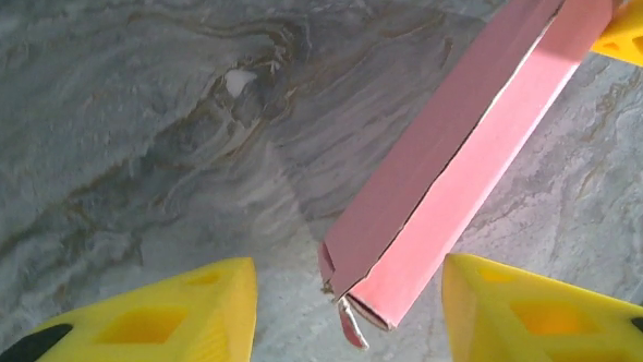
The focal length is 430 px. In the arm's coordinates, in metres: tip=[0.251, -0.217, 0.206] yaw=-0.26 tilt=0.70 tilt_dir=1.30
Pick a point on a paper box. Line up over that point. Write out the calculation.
Paper box: at (383, 251)
Where the gripper would land: (345, 258)
Offset right in the image: about 0.014 m
Offset up in the image: about 0.004 m
Image right, in the arm's axes = (cos(yaw), sin(yaw)) = (cos(-0.26), sin(-0.26)) = (0.966, -0.257)
Image up, in the arm's axes = (-sin(yaw), cos(yaw)) = (0.257, 0.966)
Move = offset right * image right + offset up * image up = 0.014 * (0.966, -0.257) + 0.004 * (0.257, 0.966) = (0.015, 0.000) m
Goal = tip + move = (0.251, -0.217) + (0.015, 0.000) = (0.266, -0.217) m
Distance to move = sqrt(0.015^2 + 0.000^2) = 0.015 m
Lined up before the move (within 0.02 m)? 0.015 < 0.02, so yes
